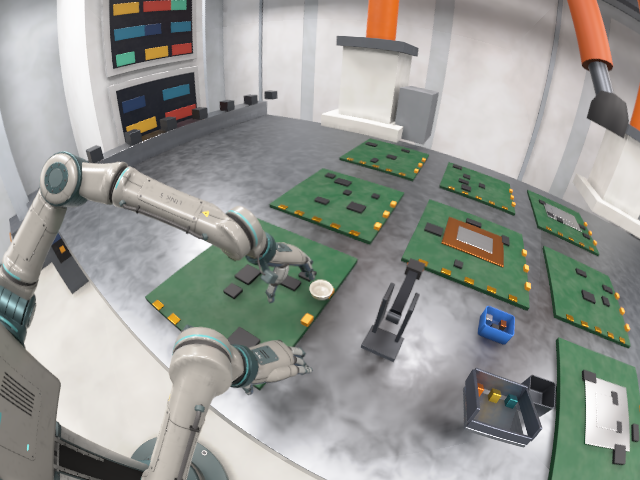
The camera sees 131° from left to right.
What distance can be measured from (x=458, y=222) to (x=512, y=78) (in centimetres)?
229.9

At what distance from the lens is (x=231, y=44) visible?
11.216 ft

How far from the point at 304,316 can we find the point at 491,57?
3.026 metres

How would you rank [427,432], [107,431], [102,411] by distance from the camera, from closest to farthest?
[427,432] < [107,431] < [102,411]

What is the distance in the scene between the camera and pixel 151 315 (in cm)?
66.9

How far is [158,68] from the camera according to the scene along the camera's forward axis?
1700 mm

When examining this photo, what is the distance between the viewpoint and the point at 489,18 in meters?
1.812

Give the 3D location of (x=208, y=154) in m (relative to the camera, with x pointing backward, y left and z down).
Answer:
(-1.594, 0.691, -0.530)

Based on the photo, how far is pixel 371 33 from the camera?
1711 millimetres

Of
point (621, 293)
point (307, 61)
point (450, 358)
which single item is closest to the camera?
point (450, 358)

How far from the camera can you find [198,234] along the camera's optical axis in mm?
430

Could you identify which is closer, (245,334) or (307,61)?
(245,334)

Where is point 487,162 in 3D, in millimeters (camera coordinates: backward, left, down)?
(-2673, -1871, -866)

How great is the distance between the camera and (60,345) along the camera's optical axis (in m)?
1.268

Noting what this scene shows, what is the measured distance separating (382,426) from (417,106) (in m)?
1.996

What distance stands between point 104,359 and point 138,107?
5.926 feet

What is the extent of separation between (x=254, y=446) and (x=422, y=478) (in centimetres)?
99.8

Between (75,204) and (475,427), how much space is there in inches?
31.10

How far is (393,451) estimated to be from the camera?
1.451 ft

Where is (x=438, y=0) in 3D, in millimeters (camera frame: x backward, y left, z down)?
(-1962, -1220, -2466)

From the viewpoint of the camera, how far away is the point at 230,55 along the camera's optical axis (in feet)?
11.616

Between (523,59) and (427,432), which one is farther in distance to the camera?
(523,59)
